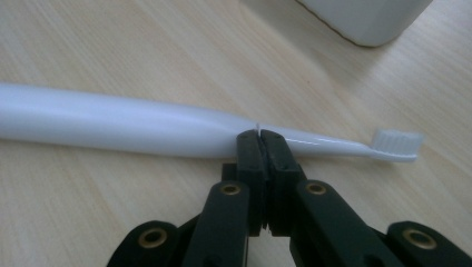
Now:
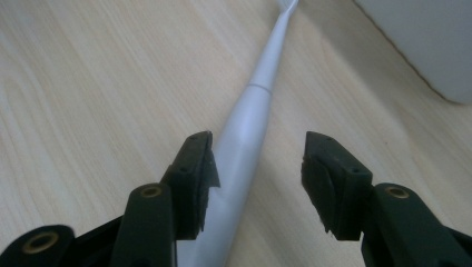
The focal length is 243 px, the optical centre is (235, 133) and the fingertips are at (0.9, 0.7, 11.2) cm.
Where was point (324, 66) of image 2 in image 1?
[242, 23]
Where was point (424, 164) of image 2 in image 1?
[347, 97]
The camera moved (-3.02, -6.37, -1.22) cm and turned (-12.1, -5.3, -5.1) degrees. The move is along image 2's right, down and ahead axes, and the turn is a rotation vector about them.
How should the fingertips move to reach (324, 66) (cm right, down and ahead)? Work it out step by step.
Same point in image 1: (242, 23)
Lens distortion: small
With the camera's turn undone = (242, 23) rotated by (12.1, 5.3, 5.1) degrees = (281, -46)
Parallax in y = -46 - 66 = -112 px
Pixels from centre = -46 - 133 = -179 px
Depth = (focal length × move down - pixels from centre × move ahead) / parallax = (243 × (-6.37) - (-179) × (-1.22)) / (-112) = (-1547.91 - 218.38) / (-112) = -1766.29 / (-112) = 15.8 cm
Right of the camera = (x - centre x) × depth / focal length = (324 - 235) × 15.8 / 243 = 5.8 cm
Down from the camera = (y - centre y) × depth / focal length = (66 - 133) × 15.8 / 243 = -4.4 cm
From the fingertips = (right, down, depth) - fingertips = (5.8, -4.4, 15.8) - (0.9, 0.7, 11.2) = (4.9, -5.1, 4.6) cm
Between the fingers? no
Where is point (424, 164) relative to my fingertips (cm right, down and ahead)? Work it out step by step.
Same point in image 1: (347, 97)
Lens distortion: small
With the camera's turn undone = (347, 97) rotated by (12.1, 5.3, 5.1) degrees = (388, 51)
Parallax in y = 51 - 164 = -113 px
Pixels from centre = 51 - 133 = -82 px
Depth = (focal length × move down - pixels from centre × move ahead) / parallax = (243 × (-6.37) - (-82) × (-1.22)) / (-113) = (-1547.91 - 100.04) / (-113) = -1647.95 / (-113) = 14.6 cm
Right of the camera = (x - centre x) × depth / focal length = (424 - 235) × 14.6 / 243 = 11.4 cm
Down from the camera = (y - centre y) × depth / focal length = (164 - 133) × 14.6 / 243 = 1.9 cm
From the fingertips = (right, down, depth) - fingertips = (11.4, 1.9, 14.6) - (0.9, 0.7, 11.2) = (10.5, 1.2, 3.4) cm
Between the fingers? no
